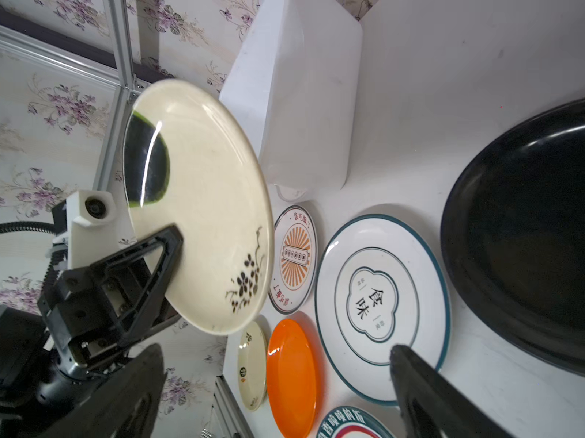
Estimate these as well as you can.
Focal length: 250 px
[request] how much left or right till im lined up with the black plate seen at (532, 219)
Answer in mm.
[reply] 181 mm to the right
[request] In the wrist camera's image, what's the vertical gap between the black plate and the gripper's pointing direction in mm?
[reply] 9 mm up
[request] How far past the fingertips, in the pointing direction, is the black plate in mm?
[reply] 88 mm
